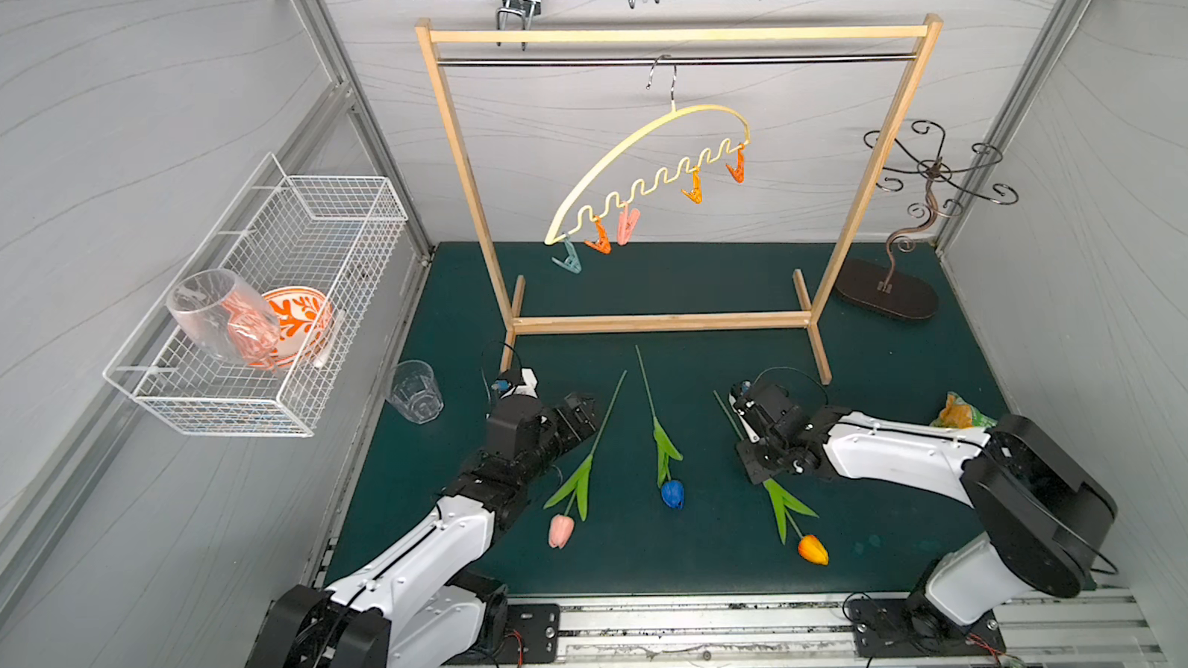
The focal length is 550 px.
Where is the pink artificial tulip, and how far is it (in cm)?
(561, 528), 81.7 cm
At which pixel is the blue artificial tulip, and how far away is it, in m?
(673, 494), 0.853 m
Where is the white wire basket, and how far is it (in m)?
(342, 234), 0.810 m
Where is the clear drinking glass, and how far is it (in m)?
(414, 392), 0.982 m
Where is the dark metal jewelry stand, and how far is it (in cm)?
(868, 284), 114.5 cm
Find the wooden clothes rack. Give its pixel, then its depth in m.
(517, 322), 1.063 m
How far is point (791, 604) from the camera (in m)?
0.787
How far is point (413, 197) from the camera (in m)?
1.172
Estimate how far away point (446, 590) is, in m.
0.639
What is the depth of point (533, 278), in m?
1.165
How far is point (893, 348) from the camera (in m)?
1.072
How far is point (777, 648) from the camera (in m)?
0.741
